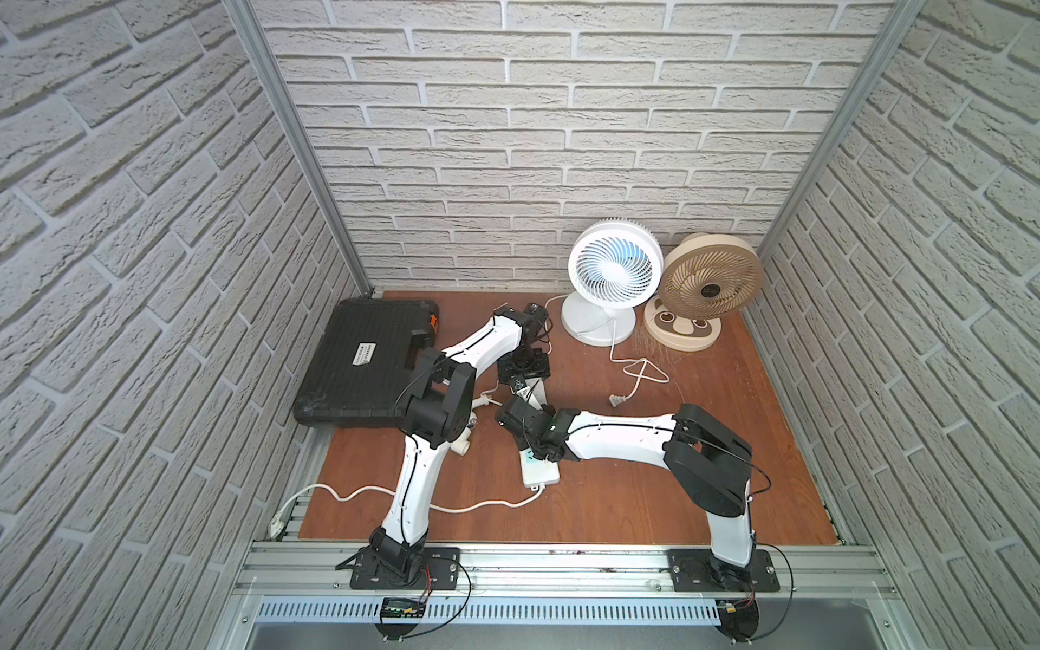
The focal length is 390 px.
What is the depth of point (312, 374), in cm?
95.3
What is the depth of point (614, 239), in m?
0.872
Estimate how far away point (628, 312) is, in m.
1.152
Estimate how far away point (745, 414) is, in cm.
97.9
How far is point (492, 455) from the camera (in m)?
0.908
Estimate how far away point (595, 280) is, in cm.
95.8
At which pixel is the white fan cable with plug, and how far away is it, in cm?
(641, 369), 92.6 cm
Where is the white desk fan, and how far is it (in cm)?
(614, 266), 90.5 cm
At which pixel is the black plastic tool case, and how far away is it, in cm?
(369, 355), 98.2 cm
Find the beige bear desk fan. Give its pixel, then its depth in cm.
(706, 278), 91.9 cm
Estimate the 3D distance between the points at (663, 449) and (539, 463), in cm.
41.1
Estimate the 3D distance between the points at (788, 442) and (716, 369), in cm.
23.2
